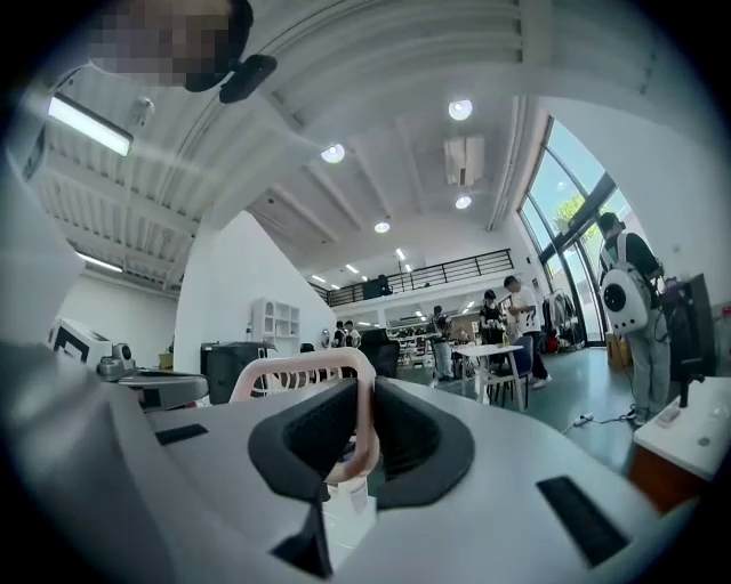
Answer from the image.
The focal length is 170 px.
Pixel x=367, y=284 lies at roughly 692 cm from the camera.
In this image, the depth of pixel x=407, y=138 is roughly 359 cm.
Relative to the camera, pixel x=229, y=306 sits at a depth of 213 cm.
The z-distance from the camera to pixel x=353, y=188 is 530 cm.
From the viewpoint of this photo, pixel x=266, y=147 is 103 cm away.
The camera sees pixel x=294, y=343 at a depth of 323 cm.
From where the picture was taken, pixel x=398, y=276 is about 682 cm away.
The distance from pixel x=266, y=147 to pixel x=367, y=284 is 600 cm.
